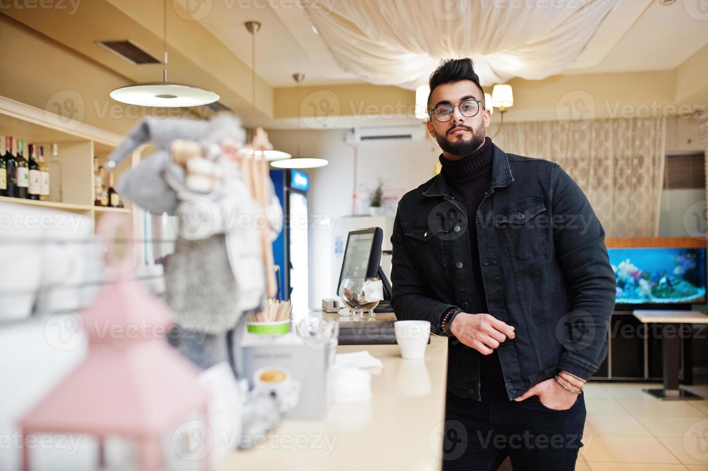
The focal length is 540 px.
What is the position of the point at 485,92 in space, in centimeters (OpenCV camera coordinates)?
(148, -161, 611)

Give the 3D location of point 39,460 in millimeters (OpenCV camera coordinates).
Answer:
(-325, 233, 563)

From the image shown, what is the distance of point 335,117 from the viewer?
21.6ft

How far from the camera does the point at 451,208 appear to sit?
1796 millimetres

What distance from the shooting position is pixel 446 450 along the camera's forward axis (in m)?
1.75

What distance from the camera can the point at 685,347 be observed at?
518 centimetres

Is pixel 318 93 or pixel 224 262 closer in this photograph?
pixel 224 262

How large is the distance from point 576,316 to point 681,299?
4.82 metres

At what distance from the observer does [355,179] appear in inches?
295

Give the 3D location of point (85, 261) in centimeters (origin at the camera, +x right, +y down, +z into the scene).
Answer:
(-31, 3, 63)

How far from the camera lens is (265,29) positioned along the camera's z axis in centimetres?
459

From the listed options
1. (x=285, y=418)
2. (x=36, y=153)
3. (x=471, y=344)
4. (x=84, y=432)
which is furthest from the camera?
(x=36, y=153)

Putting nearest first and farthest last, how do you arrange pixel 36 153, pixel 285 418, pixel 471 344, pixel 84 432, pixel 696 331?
pixel 84 432 → pixel 285 418 → pixel 471 344 → pixel 36 153 → pixel 696 331

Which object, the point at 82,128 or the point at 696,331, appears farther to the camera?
the point at 696,331

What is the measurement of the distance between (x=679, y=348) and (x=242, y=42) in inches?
186

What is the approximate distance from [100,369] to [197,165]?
0.82 feet

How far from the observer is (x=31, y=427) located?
55cm

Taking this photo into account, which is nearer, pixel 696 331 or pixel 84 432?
pixel 84 432

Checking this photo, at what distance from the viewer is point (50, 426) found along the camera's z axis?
1.80 feet

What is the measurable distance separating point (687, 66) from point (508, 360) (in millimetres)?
5347

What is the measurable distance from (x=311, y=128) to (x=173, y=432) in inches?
275

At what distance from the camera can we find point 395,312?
1.92 m

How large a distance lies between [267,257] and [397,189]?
6706mm
